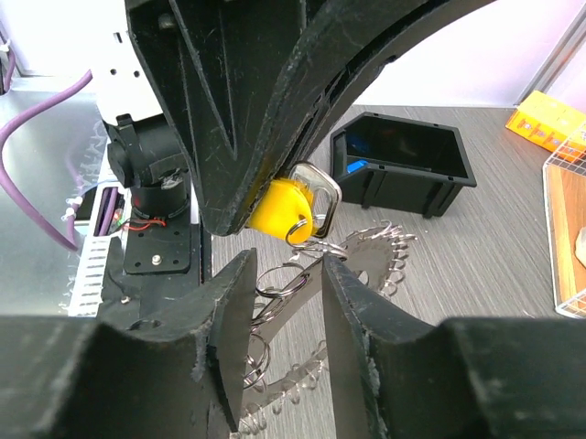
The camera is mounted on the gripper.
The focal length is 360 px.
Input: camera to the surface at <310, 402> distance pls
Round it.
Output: That's 33 centimeters.
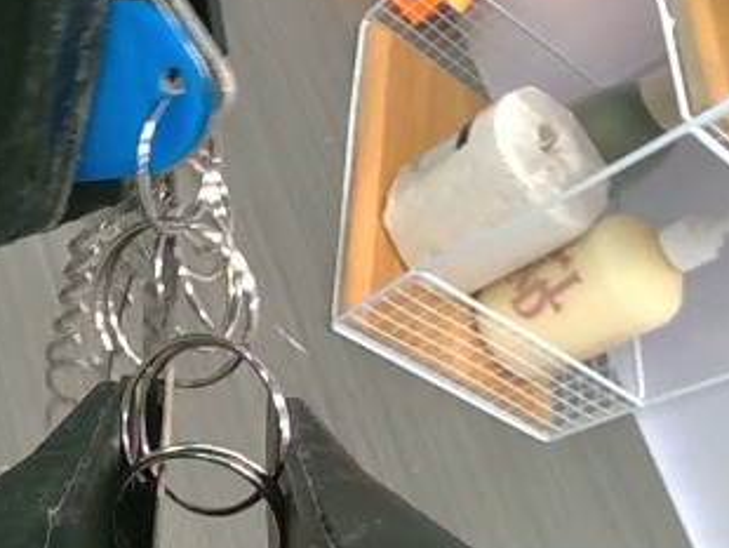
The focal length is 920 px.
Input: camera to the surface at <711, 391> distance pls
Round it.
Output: That's 75 centimeters.
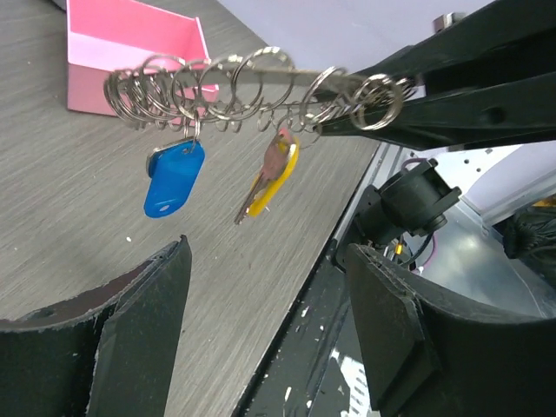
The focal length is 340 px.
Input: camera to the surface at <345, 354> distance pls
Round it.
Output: That's 41 centimeters.
